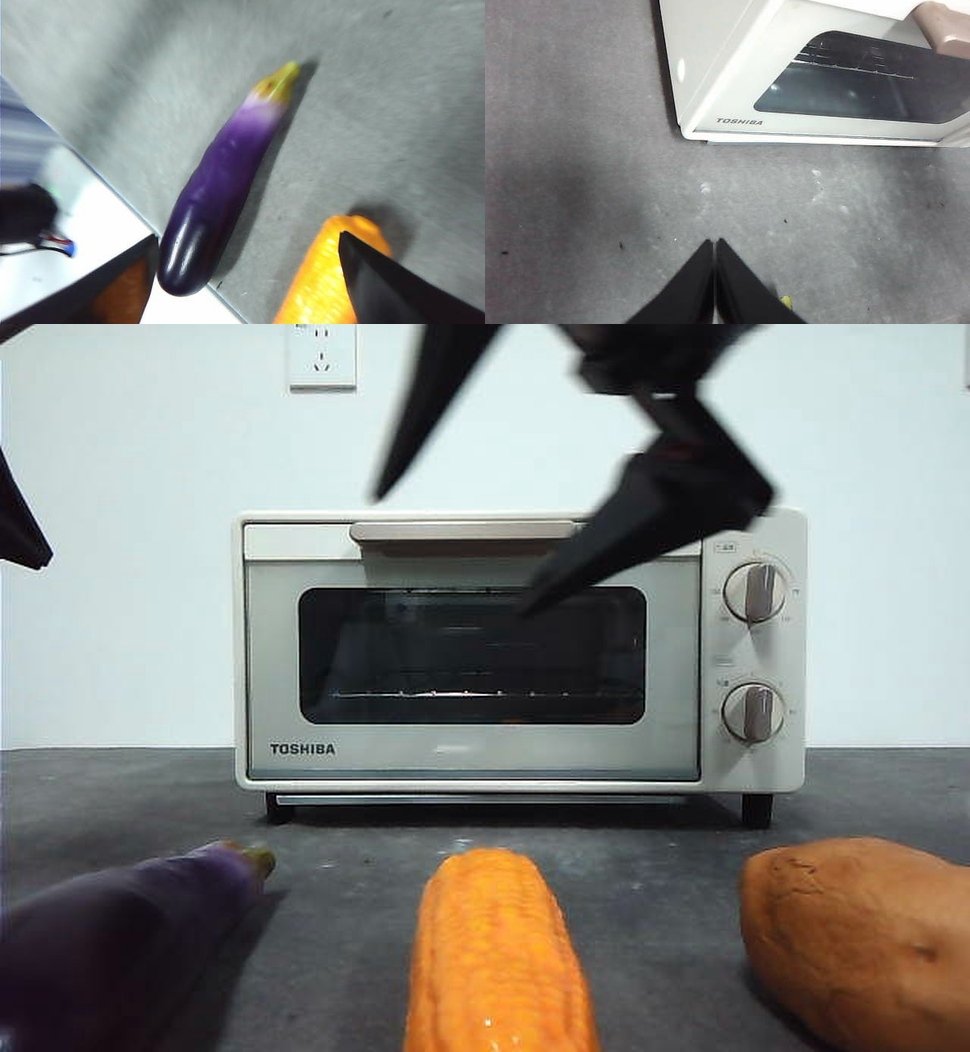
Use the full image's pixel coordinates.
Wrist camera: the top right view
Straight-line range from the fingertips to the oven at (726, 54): 13.6 cm.
